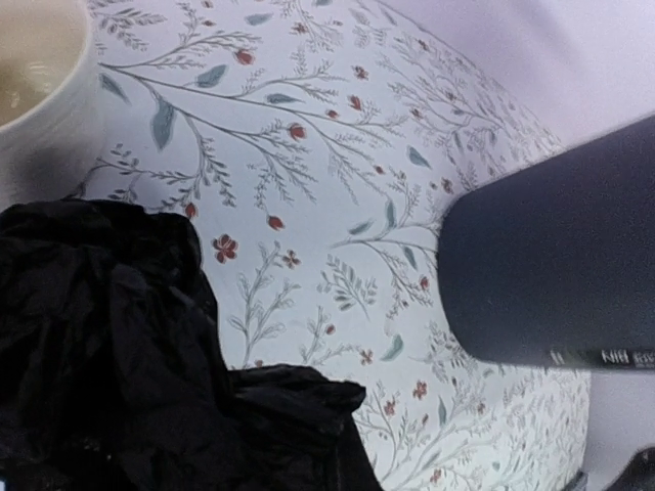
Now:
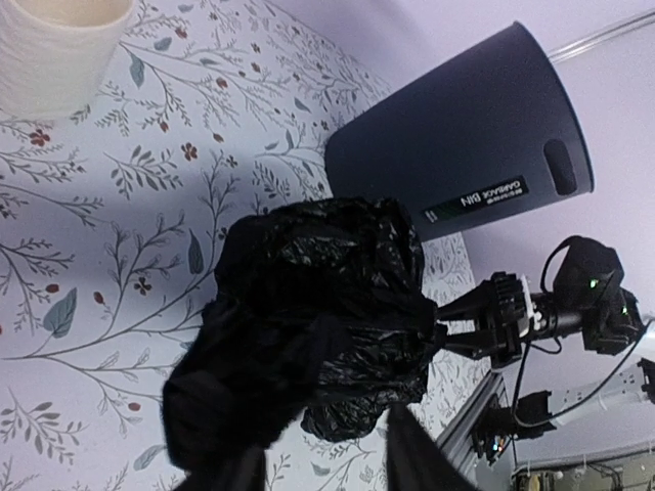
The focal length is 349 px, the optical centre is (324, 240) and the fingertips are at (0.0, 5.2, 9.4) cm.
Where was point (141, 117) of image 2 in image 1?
[158, 197]
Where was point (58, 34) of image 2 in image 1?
out of view
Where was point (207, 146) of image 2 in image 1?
[255, 238]
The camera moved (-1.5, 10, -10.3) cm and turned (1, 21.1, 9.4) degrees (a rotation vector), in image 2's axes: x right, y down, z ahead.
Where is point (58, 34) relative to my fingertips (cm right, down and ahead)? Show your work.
Match in image 1: out of view, so can't triangulate
Depth by eye ≈ 12.4 cm
Right of the camera ≈ -14.0 cm
Down from the camera ≈ -10.9 cm
Offset = (right, down, depth) - fingertips = (-14.0, -10.9, 12.4) - (0.0, 5.2, 9.4) = (-14.0, -16.1, 3.0) cm
Between the fingers? no
